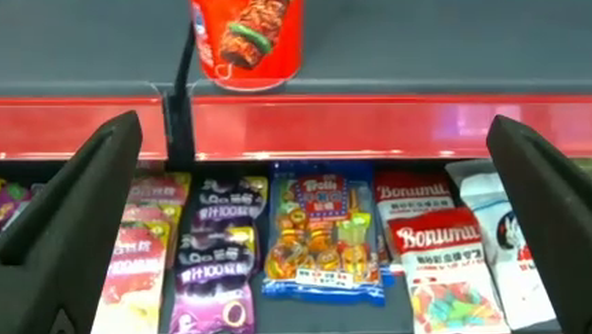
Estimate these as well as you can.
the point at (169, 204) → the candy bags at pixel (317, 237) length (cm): 23.0
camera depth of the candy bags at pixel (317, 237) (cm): 63.9
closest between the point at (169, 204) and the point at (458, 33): point at (458, 33)
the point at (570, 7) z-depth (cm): 35.0
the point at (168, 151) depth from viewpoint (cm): 28.9
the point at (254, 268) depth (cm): 62.6
